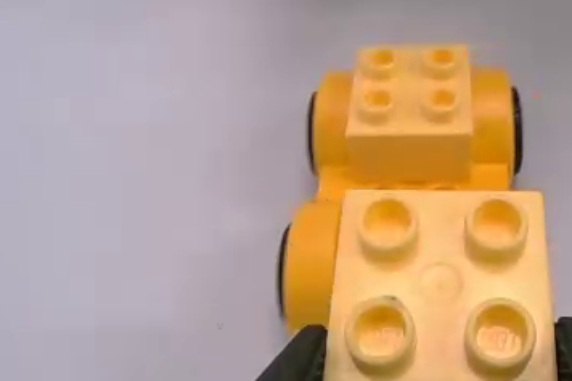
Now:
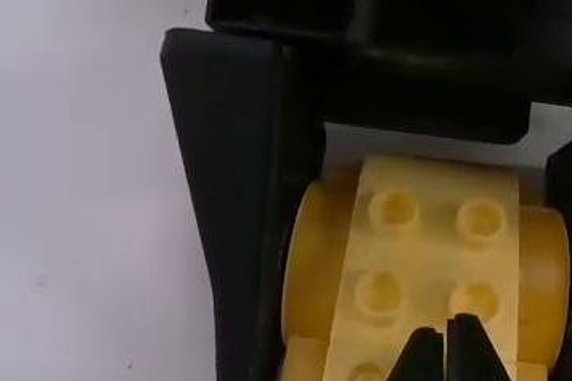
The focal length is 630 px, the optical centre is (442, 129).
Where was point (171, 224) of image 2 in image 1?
[245, 106]
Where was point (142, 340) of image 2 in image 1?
[230, 167]
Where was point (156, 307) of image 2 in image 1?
[239, 150]
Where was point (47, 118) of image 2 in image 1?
[157, 55]
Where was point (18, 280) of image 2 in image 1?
[148, 142]
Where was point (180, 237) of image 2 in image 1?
[252, 112]
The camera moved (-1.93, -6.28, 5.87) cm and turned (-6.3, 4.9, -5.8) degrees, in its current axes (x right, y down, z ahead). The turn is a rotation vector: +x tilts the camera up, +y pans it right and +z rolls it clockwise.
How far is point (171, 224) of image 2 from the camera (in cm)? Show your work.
In image 1: (245, 106)
Lens distortion: small
Corrected for the turn = (245, 106) rotated by (6.3, -4.9, 5.8) degrees = (188, 11)
Disparity in y = 11 - 224 = -213 px
Pixels from centre = 11 - 129 = -118 px
Depth = (focal length * move down - pixels from centre * move ahead) / disparity = (630 * (-6.28) - (-118) * 5.87) / (-213) = (-3956.4 - (-692.66)) / (-213) = -3263.74 / (-213) = 15.3 cm
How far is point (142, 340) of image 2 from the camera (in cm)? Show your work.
In image 1: (230, 167)
Lens distortion: small
Corrected for the turn = (230, 167) rotated by (6.3, -4.9, 5.8) degrees = (168, 73)
Disparity in y = 73 - 340 = -267 px
Pixels from centre = 73 - 129 = -56 px
Depth = (focal length * move down - pixels from centre * move ahead) / disparity = (630 * (-6.28) - (-56) * 5.87) / (-267) = (-3956.4 - (-328.72)) / (-267) = -3627.68 / (-267) = 13.6 cm
